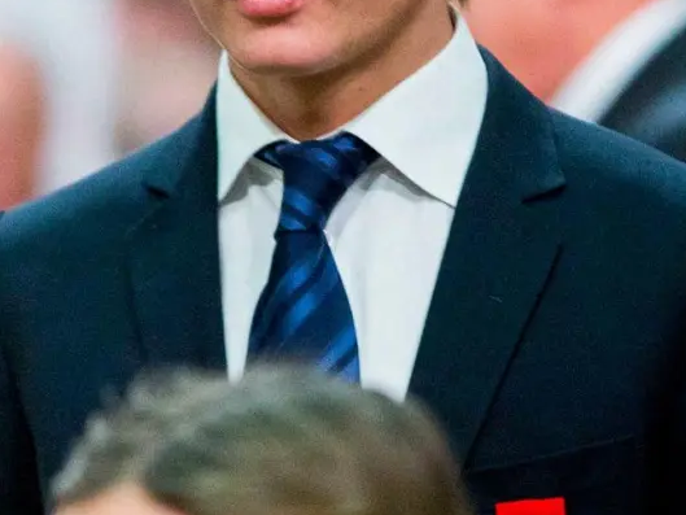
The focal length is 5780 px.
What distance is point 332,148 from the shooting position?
17.1 feet

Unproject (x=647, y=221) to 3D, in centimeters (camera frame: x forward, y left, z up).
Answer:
(513, -27, 3)

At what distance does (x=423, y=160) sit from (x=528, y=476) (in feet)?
1.26

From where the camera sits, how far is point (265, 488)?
13.5ft

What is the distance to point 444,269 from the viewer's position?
201 inches

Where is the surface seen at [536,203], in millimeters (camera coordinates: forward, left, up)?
(5181, -173, 49)

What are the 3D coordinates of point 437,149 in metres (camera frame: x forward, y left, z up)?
(5.24, -0.09, 0.10)

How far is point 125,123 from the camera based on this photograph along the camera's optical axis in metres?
13.3

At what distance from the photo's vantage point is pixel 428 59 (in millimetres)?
5274

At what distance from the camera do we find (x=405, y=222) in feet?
17.2

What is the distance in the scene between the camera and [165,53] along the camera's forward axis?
1317cm

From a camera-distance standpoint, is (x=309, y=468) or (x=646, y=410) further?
(x=646, y=410)

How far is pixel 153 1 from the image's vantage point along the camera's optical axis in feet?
44.2

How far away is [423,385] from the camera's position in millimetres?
5013

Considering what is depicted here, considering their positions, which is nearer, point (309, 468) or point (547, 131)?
point (309, 468)

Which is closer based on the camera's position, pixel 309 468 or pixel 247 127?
pixel 309 468

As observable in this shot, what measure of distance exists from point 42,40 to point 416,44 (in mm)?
13988

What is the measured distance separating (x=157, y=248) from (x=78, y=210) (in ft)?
0.70

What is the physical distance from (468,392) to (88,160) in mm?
13890

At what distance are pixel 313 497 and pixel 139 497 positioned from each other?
13cm

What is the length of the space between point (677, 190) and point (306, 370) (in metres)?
0.82
